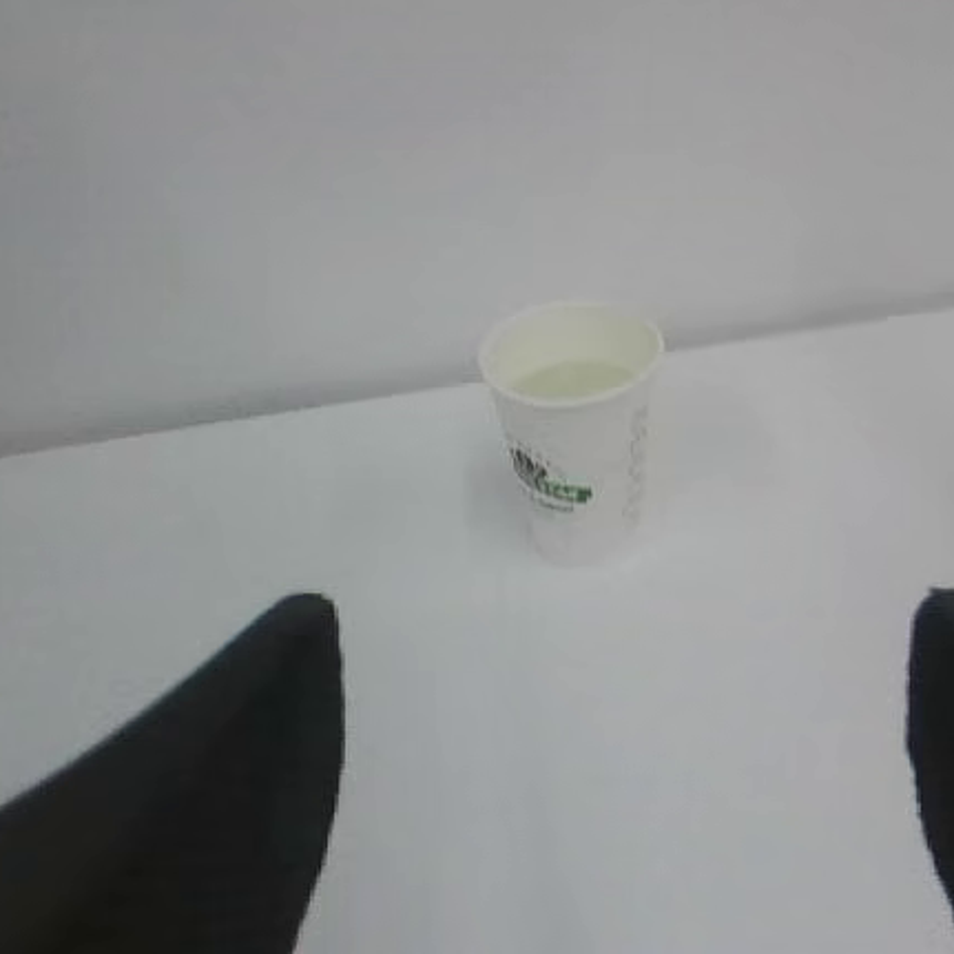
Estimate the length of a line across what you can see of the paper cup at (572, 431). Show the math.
Actual size ~ 12.3 cm
Edges: (572, 304), (572, 552)
Apparent size = 552 - 304 = 248 px
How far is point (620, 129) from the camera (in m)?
0.628
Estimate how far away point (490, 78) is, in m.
0.594
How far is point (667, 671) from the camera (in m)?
0.490
